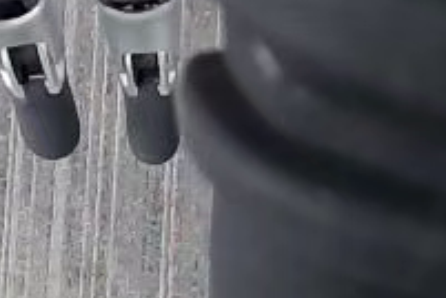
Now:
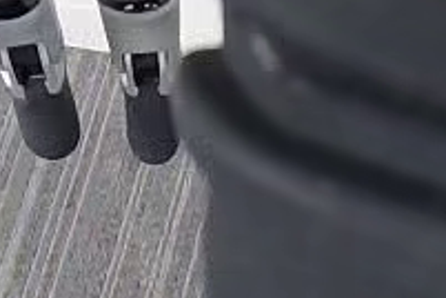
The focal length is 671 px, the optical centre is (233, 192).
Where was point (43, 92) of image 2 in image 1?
on the gripper
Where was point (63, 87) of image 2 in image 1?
on the gripper
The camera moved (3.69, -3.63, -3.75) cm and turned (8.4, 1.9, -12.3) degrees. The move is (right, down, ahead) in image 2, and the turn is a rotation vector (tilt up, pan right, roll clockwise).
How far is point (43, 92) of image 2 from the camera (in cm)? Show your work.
In image 1: it moves with the camera, so can't triangulate
Depth by eye ~ 15.5 cm
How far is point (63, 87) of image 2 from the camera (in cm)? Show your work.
In image 1: it moves with the camera, so can't triangulate
Depth by eye ~ 16.2 cm
